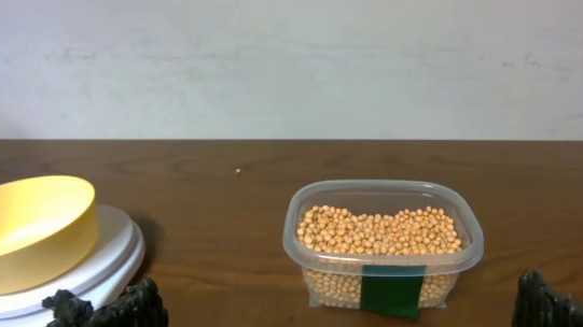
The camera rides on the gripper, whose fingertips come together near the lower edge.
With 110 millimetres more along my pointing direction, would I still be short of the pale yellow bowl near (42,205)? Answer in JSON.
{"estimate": true}
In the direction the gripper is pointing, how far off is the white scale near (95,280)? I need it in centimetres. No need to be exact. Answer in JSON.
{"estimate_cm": 15}
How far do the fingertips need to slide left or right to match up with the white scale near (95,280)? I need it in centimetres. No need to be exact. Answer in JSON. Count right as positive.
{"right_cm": -19}
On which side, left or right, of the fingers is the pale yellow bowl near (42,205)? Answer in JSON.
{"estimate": "left"}
